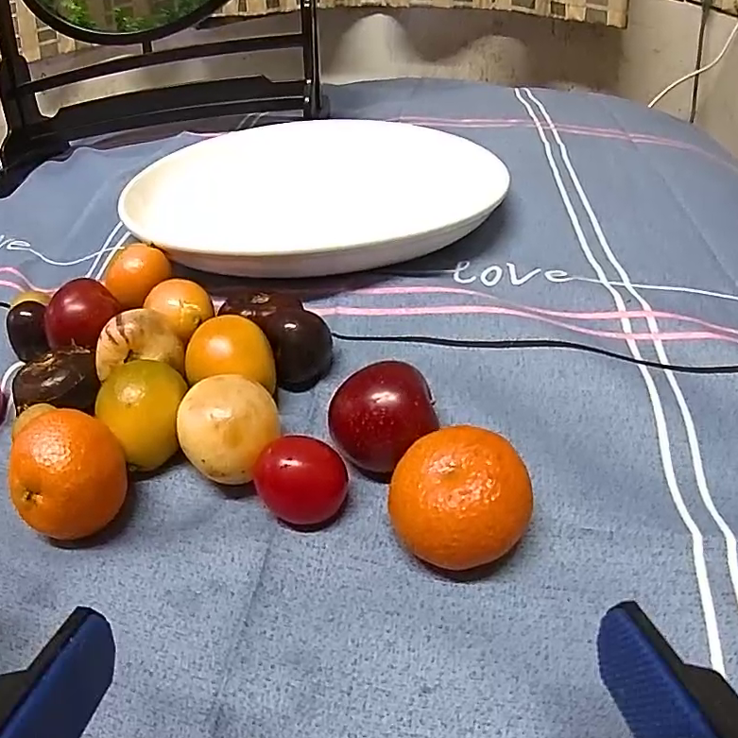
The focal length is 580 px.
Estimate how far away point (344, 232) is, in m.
0.34
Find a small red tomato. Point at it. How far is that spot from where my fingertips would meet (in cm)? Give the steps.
Where the fingertips would meet: at (364, 604), depth ~ 12.9 cm
Small red tomato: at (300, 477), depth ~ 18.1 cm
Forward = object depth - fingertip depth = 18.1 - 12.9 = 5.2 cm
Right of the fingertips ~ -2.0 cm
Down from the fingertips ~ -2.6 cm
Straight-line distance = sqrt(forward**2 + right**2 + down**2) = sqrt(5.2**2 + (-2.0)**2 + (-2.6)**2) = 6.1 cm
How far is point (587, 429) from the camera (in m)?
0.22
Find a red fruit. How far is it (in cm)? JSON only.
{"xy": [385, 404], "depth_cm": 19.2}
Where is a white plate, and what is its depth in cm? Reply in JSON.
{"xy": [290, 199], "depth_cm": 37.8}
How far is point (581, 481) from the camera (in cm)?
19.8
